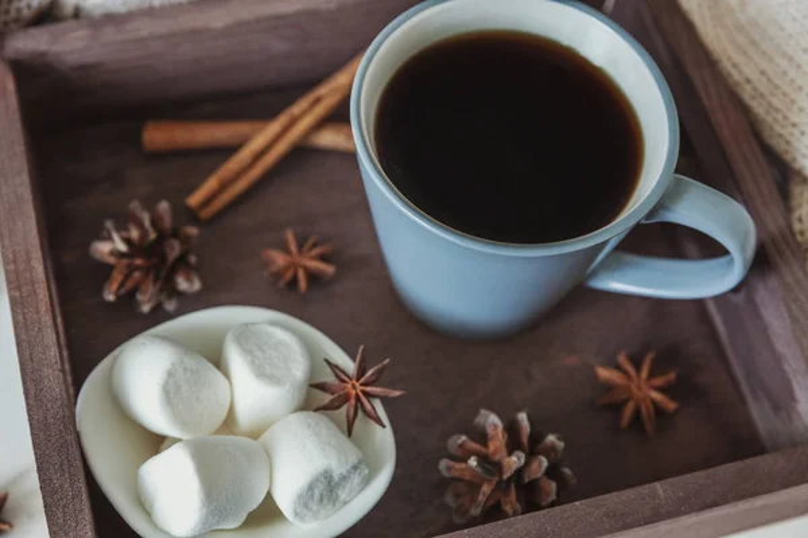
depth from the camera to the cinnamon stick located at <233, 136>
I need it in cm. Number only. 40.0
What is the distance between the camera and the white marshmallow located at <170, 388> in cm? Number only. 33.2
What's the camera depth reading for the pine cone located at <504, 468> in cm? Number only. 35.0
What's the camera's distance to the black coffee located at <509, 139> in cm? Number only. 35.2
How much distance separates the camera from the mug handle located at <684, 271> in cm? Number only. 36.0
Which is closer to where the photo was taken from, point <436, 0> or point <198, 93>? point <436, 0>
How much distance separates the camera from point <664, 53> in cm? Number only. 39.3
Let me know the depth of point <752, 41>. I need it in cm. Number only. 38.8
